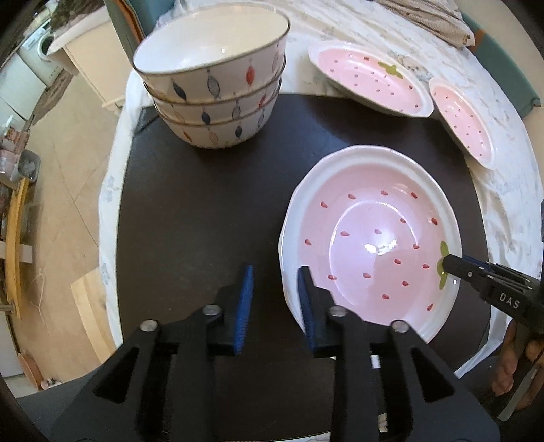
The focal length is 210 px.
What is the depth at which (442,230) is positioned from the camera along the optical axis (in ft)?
0.560

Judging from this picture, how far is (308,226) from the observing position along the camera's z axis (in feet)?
0.537

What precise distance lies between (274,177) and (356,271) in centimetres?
11.2

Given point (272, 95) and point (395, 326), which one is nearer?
point (395, 326)

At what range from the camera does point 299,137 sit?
0.673 feet

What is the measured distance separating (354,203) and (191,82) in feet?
0.538

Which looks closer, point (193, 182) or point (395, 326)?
point (395, 326)

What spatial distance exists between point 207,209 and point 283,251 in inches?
3.22

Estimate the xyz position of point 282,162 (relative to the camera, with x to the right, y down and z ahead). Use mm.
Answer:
(8, -54, 196)

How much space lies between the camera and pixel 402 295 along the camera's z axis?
0.166 metres

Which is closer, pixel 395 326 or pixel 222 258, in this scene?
pixel 395 326

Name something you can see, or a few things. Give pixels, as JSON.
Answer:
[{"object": "washing machine", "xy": [37, 51]}, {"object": "cloth-covered round table", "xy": [503, 190]}]

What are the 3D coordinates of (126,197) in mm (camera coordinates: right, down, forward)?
(-150, -22, 175)

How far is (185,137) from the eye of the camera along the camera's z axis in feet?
0.506

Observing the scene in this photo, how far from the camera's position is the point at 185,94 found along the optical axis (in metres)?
0.101

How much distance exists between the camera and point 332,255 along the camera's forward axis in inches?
6.76

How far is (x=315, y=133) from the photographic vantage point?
0.208 m

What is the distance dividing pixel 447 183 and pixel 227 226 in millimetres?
289
